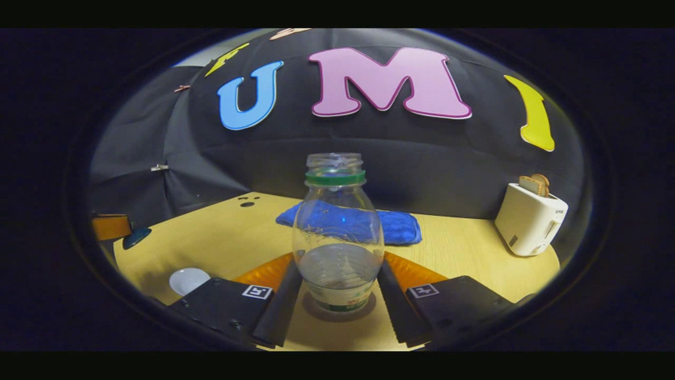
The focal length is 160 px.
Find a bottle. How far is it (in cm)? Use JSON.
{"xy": [338, 239], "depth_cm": 9.5}
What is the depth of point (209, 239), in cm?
27.5
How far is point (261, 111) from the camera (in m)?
0.39
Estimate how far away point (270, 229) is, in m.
0.34
